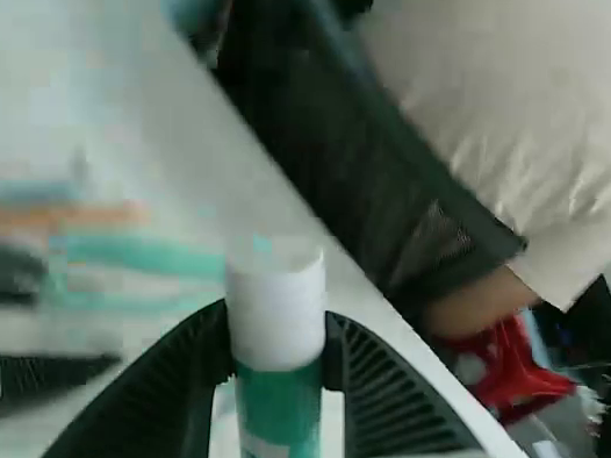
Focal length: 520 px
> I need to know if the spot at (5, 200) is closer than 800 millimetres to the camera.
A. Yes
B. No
A
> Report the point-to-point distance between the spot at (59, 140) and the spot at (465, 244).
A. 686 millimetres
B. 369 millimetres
B
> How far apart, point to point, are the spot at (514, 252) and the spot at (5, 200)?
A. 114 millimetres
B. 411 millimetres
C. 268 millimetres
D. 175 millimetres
B
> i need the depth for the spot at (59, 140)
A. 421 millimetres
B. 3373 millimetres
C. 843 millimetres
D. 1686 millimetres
A
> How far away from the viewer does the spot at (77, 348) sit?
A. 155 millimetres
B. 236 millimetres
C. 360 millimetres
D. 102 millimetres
C
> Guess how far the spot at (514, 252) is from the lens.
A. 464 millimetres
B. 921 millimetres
A
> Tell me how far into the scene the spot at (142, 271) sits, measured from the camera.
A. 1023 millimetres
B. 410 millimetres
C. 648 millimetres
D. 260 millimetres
B
